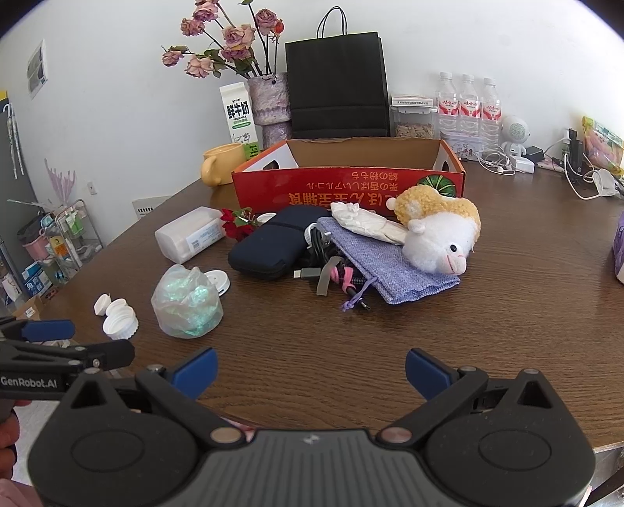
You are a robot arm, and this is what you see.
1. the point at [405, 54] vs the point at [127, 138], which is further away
The point at [127, 138].
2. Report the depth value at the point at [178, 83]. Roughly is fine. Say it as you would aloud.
Thirty-two inches.
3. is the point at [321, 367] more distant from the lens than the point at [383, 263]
Nope.
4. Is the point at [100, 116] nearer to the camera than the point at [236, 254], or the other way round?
The point at [236, 254].
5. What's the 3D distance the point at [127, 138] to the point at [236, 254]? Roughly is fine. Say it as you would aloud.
Forty-eight inches.
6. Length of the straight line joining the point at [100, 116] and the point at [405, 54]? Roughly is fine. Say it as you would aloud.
Fifty-four inches.
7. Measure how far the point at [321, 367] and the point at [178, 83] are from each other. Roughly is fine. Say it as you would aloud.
Forty-four inches.
